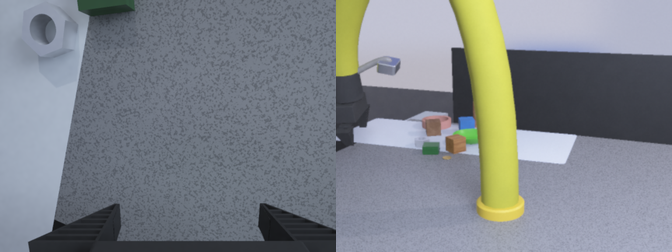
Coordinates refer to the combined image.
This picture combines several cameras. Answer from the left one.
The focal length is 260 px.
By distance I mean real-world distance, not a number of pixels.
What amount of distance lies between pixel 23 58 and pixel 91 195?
0.15 m

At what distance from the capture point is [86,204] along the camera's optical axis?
0.27 meters

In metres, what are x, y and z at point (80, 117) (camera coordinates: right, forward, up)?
(-0.083, 0.250, 0.009)

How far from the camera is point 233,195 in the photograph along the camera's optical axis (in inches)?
9.31

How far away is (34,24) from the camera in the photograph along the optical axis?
225mm

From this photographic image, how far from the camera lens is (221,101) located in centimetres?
22.2

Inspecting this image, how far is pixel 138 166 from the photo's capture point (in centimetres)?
24.9

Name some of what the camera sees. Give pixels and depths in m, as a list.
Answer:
- nut (37,28): 0.230 m

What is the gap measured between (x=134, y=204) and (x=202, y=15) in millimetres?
183

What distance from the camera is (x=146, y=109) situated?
0.24 m

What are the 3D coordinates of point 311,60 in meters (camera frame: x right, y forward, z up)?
(0.111, 0.203, 0.050)

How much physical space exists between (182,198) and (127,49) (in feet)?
0.48

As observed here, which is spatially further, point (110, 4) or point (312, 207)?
point (312, 207)

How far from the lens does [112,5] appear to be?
0.20 m

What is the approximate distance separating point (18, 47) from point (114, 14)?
101mm

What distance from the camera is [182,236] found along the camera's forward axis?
0.26 metres

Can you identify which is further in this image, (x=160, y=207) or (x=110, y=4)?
(x=160, y=207)

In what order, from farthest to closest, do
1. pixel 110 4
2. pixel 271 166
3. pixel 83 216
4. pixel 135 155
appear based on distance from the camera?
pixel 83 216 → pixel 135 155 → pixel 271 166 → pixel 110 4
